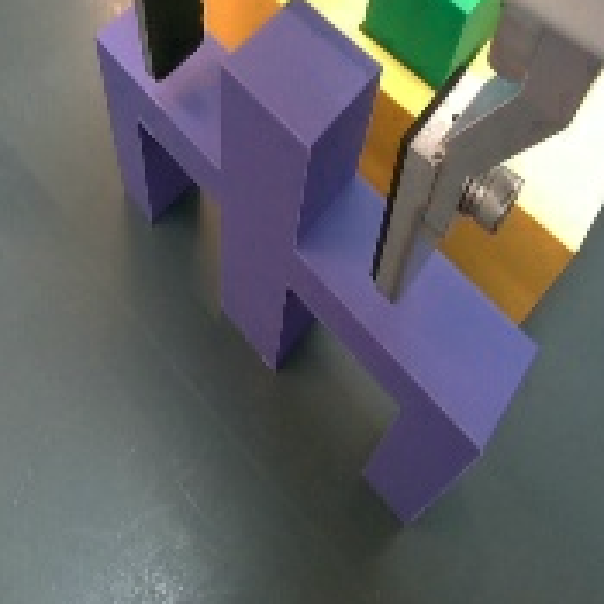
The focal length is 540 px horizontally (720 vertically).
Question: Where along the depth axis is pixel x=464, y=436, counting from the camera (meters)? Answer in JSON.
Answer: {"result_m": 0.142}

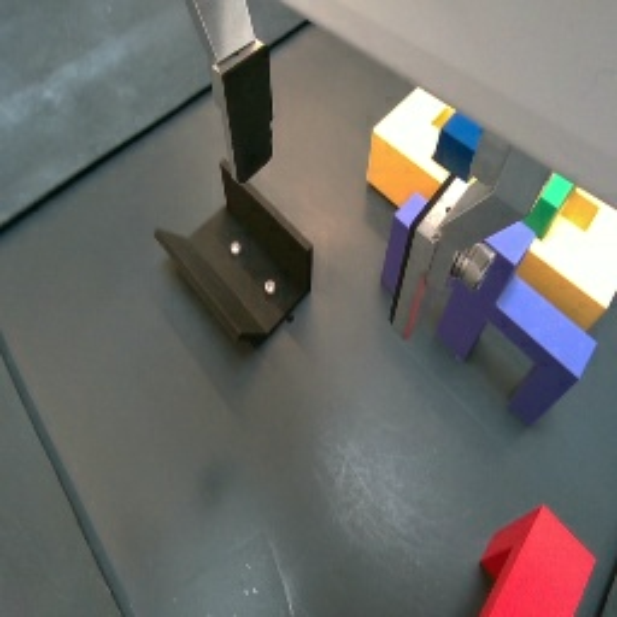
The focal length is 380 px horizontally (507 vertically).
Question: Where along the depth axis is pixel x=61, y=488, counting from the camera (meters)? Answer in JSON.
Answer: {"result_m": 0.274}

